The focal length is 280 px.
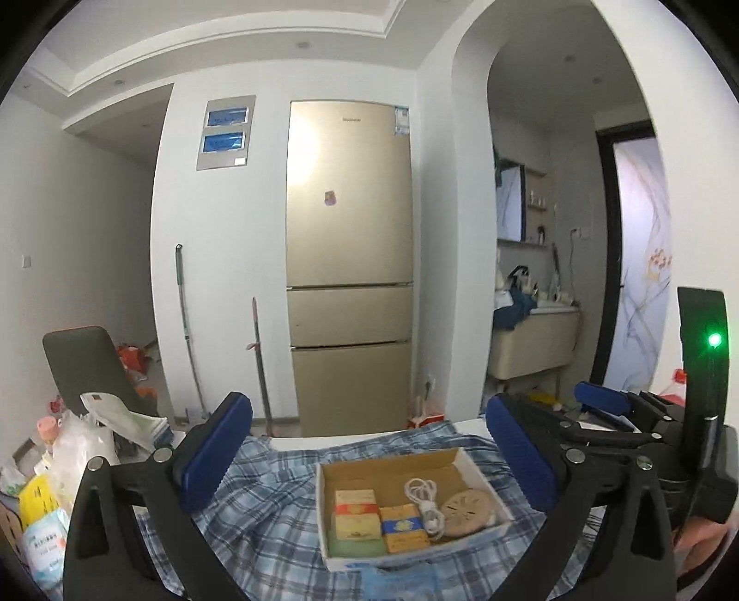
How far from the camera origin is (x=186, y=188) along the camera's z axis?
1.319m

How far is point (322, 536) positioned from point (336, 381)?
3.140ft

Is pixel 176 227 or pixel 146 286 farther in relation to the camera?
pixel 146 286

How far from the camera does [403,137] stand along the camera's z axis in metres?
1.060

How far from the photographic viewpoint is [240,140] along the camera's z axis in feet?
4.378

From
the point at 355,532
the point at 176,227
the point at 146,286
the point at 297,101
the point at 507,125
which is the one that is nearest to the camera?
the point at 355,532

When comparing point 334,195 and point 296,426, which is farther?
point 296,426

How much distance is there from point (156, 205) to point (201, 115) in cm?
63.5

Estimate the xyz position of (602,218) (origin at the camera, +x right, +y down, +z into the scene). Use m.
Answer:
(1.652, -0.659, 1.420)

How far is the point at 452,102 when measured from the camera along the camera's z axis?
1135 millimetres

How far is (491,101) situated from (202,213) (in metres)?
2.139

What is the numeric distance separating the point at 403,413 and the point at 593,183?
205.7cm

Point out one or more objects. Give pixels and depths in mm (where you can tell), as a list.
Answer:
- gold fridge (349,258): 1117 mm
- blue tissue pack (400,580)
- round beige disc (467,510): 295 mm
- coiled white cable (423,498)
- blue plaid cloth (268,517): 305 mm
- open cardboard box (470,468): 384 mm

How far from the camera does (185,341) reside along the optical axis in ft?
4.866

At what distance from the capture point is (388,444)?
509mm

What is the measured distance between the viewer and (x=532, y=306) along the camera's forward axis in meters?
1.416

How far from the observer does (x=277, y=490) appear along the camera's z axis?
36.4 centimetres

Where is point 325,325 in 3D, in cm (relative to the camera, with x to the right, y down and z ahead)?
(-18.0, 5.4, 114.9)
